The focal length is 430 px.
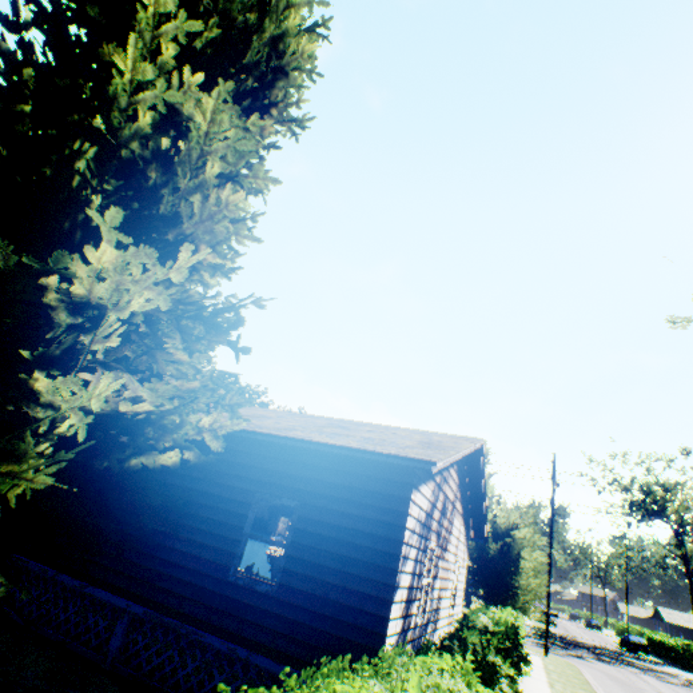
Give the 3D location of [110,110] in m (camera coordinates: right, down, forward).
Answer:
(-4.09, -4.10, 7.53)

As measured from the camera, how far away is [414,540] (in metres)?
8.01

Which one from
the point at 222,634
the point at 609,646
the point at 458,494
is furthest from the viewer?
the point at 609,646

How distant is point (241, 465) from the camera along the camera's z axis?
357 inches

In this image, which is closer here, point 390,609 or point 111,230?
point 111,230

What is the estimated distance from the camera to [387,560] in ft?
23.7

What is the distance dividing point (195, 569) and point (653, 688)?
29.4m

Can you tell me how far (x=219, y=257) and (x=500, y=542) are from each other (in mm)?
17414

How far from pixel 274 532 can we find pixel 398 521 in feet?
42.2

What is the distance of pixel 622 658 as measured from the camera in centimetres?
3608

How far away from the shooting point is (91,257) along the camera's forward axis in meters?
6.49

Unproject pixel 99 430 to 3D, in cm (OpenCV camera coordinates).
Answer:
(-378, 130, 665)

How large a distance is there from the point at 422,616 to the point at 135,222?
10.0 meters

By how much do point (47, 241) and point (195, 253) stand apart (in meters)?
2.90

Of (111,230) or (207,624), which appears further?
(207,624)

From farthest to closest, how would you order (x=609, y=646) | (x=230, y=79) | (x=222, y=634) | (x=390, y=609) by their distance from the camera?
(x=609, y=646) > (x=230, y=79) > (x=222, y=634) > (x=390, y=609)

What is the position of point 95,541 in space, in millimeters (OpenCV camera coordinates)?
(-4628, 3614, 8029)

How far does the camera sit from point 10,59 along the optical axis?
281 inches

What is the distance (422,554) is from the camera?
872cm

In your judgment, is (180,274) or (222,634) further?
(222,634)

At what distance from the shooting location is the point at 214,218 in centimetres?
839

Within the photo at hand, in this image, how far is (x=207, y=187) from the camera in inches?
320

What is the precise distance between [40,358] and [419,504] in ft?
21.8
